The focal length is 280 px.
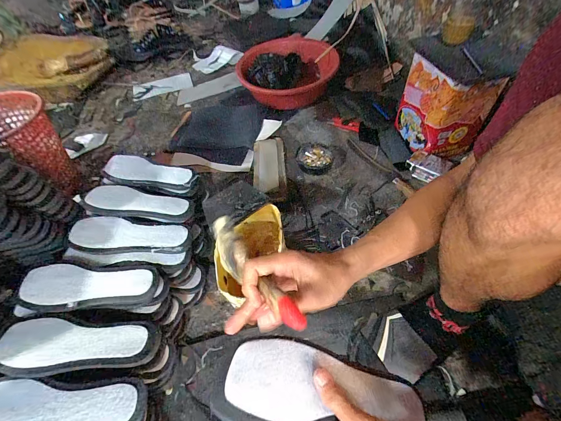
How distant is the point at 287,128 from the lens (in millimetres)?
880

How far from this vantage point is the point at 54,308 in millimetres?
461

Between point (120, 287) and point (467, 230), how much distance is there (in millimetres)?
508

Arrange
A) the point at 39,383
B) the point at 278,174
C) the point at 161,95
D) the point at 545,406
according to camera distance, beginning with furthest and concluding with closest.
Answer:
the point at 161,95
the point at 278,174
the point at 39,383
the point at 545,406

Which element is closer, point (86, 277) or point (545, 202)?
point (545, 202)

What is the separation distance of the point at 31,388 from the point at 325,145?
2.562ft

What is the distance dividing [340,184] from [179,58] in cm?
103.5

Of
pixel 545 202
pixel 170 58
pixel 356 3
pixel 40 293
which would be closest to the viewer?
pixel 545 202

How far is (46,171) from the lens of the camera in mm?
719

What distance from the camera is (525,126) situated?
0.588ft

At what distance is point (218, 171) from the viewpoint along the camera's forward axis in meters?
0.816

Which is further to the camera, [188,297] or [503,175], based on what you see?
[188,297]

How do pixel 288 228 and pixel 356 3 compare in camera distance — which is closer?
pixel 288 228

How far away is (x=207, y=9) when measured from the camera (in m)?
1.565

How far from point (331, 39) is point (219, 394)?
1128mm

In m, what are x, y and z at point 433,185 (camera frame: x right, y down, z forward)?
(0.216, -0.035, 0.390)

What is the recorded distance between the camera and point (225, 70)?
1134mm

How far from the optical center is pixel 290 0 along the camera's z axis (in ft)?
4.167

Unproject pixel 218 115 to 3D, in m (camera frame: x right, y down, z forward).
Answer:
(-0.214, -0.325, 0.945)

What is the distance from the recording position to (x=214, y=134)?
908mm

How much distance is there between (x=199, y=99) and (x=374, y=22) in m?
0.677

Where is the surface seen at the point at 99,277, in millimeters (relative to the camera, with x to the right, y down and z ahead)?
(-316, 118, 481)

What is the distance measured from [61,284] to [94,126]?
786 mm
